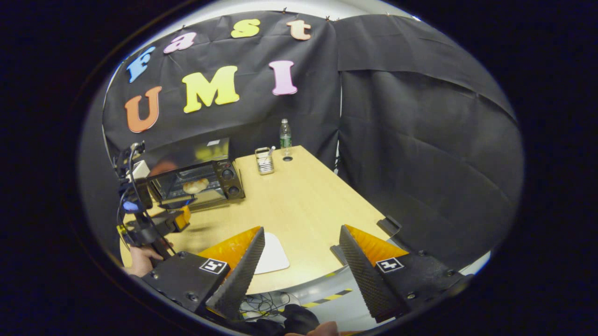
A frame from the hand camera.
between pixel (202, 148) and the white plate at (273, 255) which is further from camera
Pixel (202, 148).
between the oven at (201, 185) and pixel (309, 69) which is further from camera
Pixel (309, 69).
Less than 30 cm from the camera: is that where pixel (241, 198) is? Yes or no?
No.
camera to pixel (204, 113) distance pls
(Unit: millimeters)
About 699 mm.
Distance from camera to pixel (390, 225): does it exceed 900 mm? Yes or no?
No.
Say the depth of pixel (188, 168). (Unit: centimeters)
About 37.6 cm.
